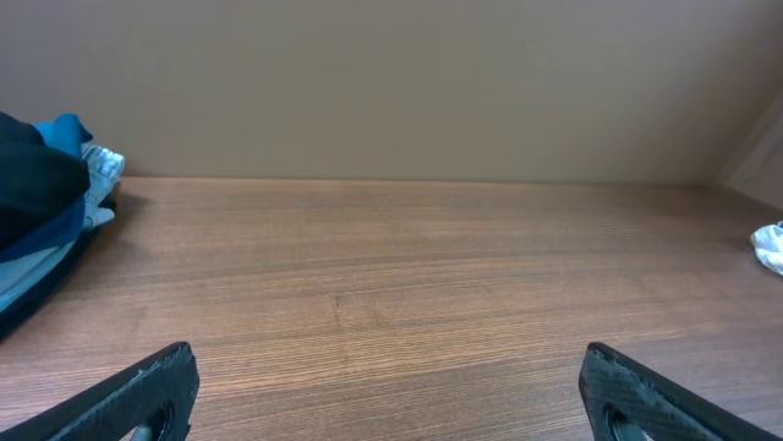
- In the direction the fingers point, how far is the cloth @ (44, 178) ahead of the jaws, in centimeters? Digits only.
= 23.4
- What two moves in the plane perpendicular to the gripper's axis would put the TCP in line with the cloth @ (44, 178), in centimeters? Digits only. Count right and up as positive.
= -28.6, -3.8
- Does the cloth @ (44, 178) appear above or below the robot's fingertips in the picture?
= above
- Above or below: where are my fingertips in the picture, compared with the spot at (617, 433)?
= above
